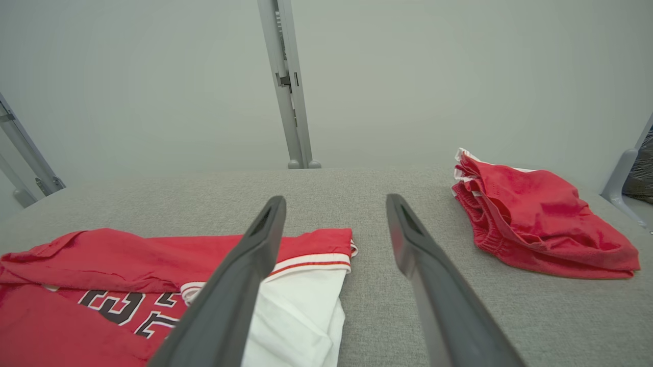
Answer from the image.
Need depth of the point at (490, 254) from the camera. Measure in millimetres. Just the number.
263

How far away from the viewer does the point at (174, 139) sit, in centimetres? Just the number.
83.9

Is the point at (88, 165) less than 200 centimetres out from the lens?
yes

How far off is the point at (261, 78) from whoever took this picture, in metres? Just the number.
0.700

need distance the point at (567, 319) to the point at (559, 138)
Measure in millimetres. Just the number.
682

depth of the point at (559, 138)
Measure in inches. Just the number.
26.2

